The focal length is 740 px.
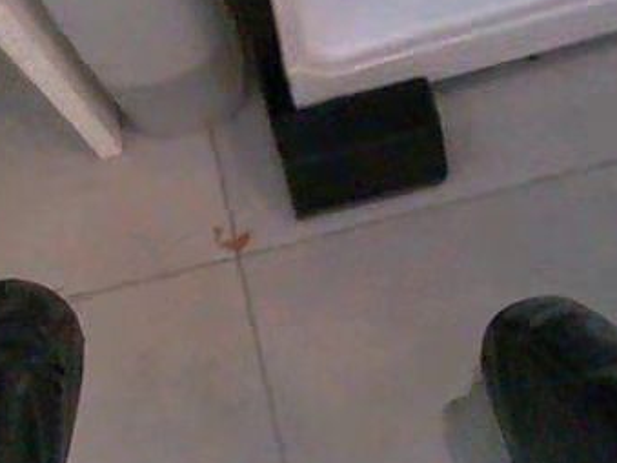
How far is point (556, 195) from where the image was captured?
530 mm

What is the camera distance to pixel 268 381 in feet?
1.678

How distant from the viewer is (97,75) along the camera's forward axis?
0.472m

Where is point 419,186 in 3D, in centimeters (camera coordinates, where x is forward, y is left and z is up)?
(53.0, -7.6, 3.1)

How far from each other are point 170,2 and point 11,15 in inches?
3.35

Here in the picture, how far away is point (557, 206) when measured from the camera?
52.8 cm

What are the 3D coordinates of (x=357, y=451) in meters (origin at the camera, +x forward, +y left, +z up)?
(0.494, -0.033, -0.149)

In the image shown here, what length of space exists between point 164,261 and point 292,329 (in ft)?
0.354

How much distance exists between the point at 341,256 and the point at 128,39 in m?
0.208

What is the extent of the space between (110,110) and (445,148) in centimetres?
23.9

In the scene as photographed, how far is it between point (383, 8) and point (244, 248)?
187 mm

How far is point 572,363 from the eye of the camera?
80mm

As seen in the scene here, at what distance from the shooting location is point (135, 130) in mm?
562

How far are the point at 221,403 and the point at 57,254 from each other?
0.560ft

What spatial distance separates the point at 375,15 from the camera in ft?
1.596

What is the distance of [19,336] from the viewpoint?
0.081 metres

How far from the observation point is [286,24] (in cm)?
42.3

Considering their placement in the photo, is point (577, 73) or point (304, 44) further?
point (577, 73)

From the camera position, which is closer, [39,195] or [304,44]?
[304,44]

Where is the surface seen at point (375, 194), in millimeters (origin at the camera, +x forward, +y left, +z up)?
(528, -46, 26)
